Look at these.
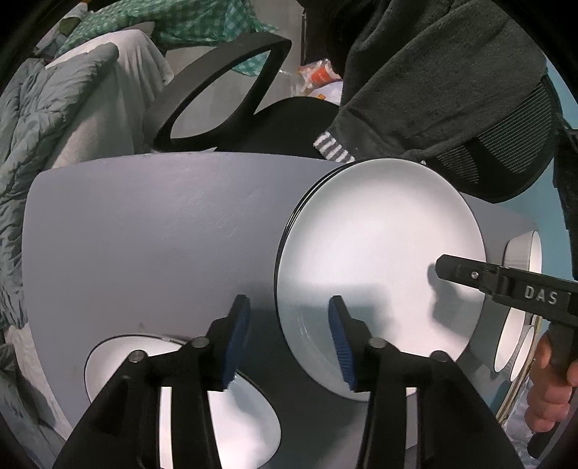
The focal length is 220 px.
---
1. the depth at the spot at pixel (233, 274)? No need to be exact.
Approx. 15 centimeters
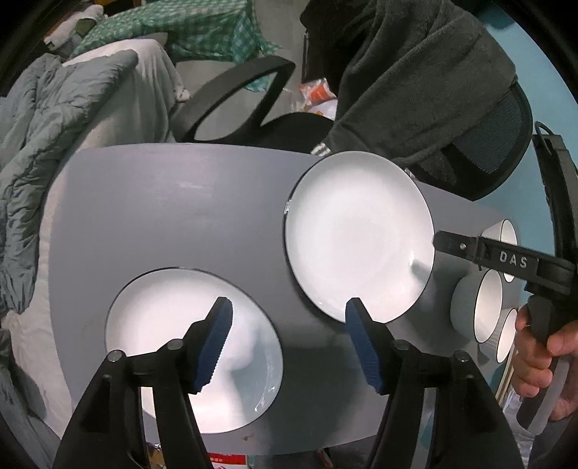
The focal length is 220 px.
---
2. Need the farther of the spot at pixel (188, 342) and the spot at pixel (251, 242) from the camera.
The spot at pixel (251, 242)
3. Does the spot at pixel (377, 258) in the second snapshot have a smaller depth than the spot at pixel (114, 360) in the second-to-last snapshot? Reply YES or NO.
NO
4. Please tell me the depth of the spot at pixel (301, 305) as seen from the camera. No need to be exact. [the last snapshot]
Approx. 21 centimeters
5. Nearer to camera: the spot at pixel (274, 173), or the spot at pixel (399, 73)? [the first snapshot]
The spot at pixel (274, 173)
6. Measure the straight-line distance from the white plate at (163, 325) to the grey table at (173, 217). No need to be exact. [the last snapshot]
Approx. 10 centimeters
